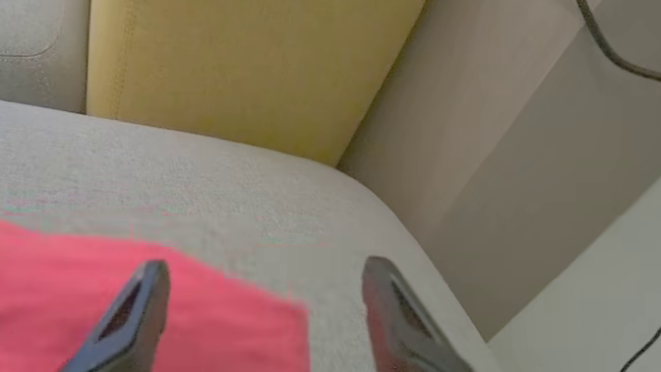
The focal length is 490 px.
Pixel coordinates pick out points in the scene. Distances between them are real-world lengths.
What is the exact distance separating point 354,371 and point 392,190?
30.3 centimetres

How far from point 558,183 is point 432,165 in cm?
11.2

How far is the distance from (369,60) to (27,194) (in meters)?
0.35

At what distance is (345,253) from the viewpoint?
0.38 meters

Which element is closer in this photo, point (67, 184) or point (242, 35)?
point (67, 184)

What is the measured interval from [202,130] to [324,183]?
14.3 centimetres

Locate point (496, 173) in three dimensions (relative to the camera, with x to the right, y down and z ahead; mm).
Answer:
(146, -10, 463)

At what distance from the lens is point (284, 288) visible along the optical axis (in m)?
0.31

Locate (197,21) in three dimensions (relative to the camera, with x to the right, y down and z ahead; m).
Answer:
(-0.122, -0.150, 0.444)

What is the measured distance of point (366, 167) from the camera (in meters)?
0.60

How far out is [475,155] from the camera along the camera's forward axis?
467mm

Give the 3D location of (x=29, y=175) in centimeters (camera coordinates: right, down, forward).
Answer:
(-19.1, -0.8, 28.6)

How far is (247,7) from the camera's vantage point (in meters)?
0.45

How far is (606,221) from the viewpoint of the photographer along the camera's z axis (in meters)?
0.54

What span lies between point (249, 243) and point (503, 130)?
9.79 inches

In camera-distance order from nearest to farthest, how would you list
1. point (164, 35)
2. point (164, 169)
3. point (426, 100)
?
point (164, 169) < point (164, 35) < point (426, 100)

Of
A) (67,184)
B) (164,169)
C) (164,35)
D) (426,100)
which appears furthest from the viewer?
(426,100)

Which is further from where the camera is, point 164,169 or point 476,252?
point 476,252

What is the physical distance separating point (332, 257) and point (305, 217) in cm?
5.0

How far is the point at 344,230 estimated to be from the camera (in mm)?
411

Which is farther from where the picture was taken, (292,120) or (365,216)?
(292,120)

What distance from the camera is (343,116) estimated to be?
551 mm

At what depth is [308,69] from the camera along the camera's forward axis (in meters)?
0.50
